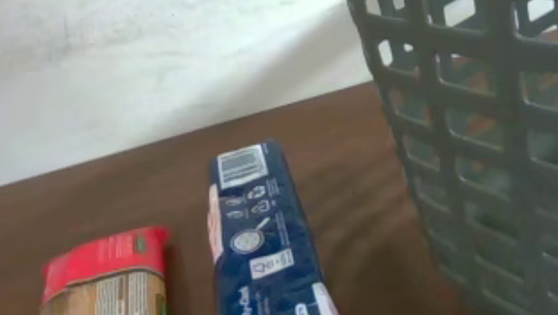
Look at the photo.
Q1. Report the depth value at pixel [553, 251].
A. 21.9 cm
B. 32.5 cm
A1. A

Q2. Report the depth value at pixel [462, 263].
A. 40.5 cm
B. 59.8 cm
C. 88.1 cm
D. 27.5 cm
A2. D

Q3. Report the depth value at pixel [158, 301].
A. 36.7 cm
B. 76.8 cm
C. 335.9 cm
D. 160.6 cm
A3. A

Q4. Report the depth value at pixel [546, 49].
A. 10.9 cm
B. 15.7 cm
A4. B

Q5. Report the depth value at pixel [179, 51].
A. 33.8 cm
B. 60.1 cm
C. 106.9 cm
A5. B

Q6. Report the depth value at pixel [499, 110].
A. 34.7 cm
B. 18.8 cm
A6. B

